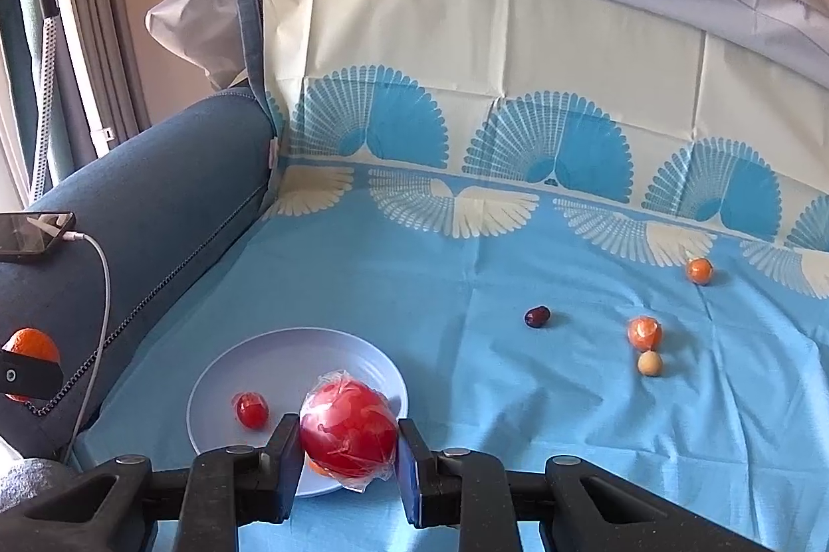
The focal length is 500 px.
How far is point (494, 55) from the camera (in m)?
0.659
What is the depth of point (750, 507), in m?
0.312
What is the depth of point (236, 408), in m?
0.441
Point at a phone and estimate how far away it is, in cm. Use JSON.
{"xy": [12, 237], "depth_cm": 42.4}
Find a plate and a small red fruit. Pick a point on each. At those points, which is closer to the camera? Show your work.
Plate: pixel (281, 363), depth: about 49.6 cm
Small red fruit: pixel (252, 411), depth: about 42.9 cm
Comparison: 42.9 < 49.6
Answer: small red fruit
